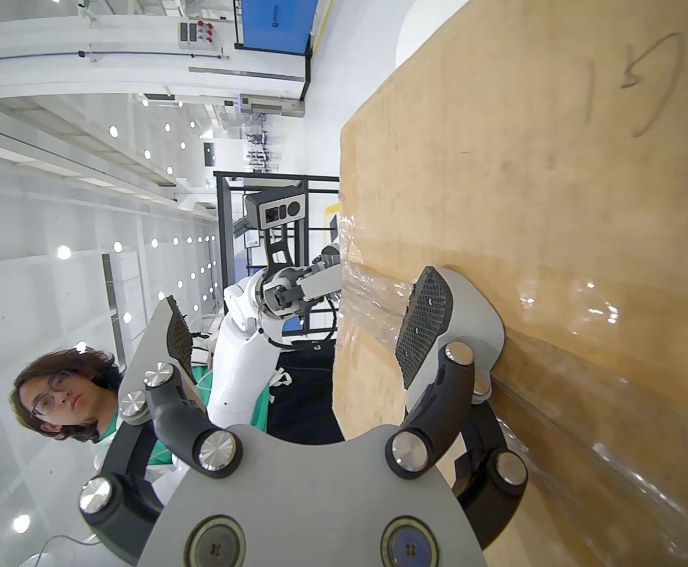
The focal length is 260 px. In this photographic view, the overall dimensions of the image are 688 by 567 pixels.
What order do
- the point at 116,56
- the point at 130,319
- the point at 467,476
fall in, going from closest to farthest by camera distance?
the point at 467,476 < the point at 116,56 < the point at 130,319

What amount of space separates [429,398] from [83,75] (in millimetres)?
4844

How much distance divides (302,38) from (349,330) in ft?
14.864

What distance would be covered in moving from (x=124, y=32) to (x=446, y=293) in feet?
15.855

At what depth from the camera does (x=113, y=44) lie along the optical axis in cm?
281.6

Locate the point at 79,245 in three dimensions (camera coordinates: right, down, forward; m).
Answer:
(-4.020, -0.550, 3.929)

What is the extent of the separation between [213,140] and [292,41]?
2.471 m

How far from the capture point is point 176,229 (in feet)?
18.670

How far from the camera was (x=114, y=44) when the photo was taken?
9.248ft

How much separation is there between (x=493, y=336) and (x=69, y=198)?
220.79 inches

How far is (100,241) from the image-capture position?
4314 mm

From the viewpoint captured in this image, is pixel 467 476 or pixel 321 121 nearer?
pixel 467 476

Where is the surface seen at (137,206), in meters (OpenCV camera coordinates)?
(-3.858, -1.433, 4.998)

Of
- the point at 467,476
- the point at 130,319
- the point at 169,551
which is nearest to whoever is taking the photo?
the point at 169,551

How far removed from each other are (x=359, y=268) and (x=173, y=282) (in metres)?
6.736

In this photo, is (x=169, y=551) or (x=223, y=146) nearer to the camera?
(x=169, y=551)

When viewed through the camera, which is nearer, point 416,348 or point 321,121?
point 416,348

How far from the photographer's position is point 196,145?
513.6 centimetres

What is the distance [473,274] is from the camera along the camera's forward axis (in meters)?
0.095

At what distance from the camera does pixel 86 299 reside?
4051mm

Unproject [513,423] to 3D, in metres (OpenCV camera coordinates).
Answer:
(0.061, 0.049, 0.084)

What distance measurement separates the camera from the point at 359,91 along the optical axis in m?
2.112

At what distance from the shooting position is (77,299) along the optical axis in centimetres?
391.1
